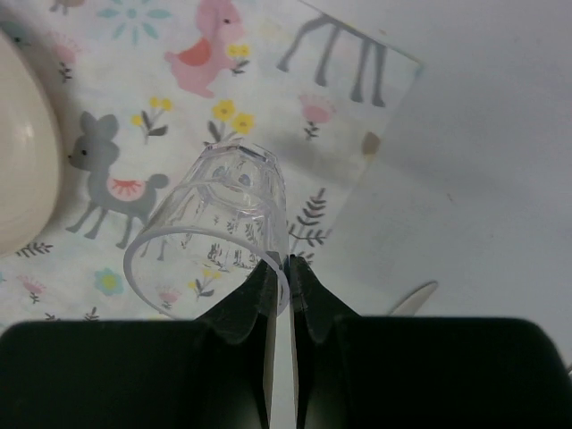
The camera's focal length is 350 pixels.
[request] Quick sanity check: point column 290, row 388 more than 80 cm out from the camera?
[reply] Nope.
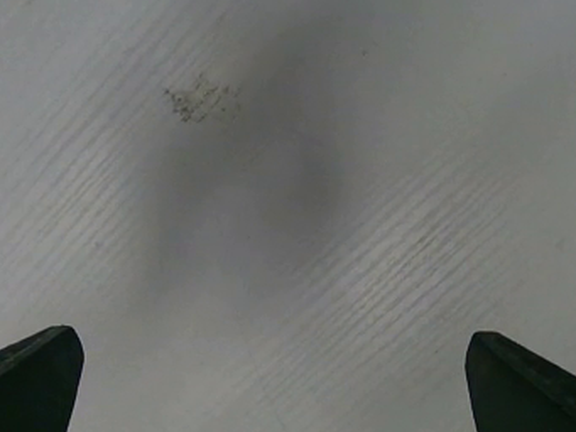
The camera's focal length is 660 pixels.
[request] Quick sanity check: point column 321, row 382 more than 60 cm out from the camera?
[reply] Nope.
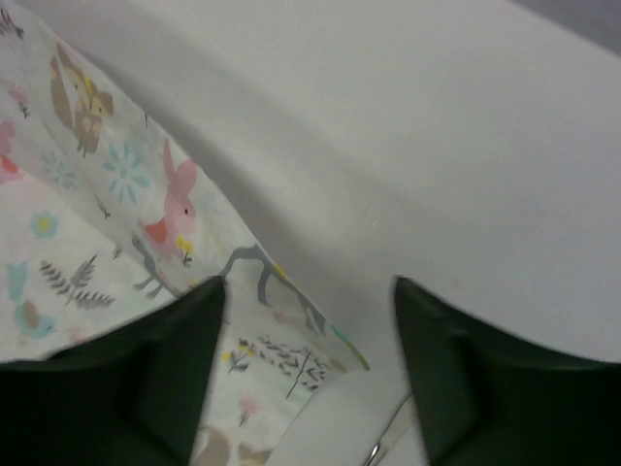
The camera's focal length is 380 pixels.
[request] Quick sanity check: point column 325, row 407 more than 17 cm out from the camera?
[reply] Yep.
